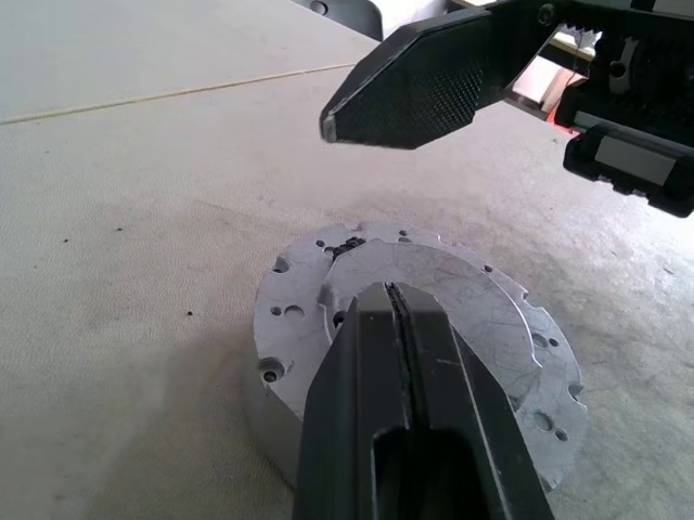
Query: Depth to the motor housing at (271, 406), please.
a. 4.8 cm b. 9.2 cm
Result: b
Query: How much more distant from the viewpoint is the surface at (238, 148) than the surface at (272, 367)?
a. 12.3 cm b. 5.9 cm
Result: a
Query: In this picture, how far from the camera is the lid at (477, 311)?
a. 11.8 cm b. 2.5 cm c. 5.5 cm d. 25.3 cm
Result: a
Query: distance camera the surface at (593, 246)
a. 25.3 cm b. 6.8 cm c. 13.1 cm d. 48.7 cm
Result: a
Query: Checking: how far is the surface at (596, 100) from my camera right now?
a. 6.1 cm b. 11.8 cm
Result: b
